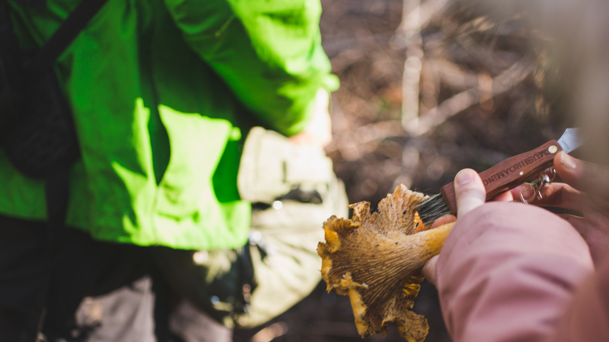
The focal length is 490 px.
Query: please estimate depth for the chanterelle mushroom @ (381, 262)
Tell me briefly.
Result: The chanterelle mushroom @ (381, 262) appears at a camera distance of 39.4 centimetres.
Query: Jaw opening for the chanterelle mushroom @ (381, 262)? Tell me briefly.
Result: Width-wise, the chanterelle mushroom @ (381, 262) comes in at 9.4 centimetres.
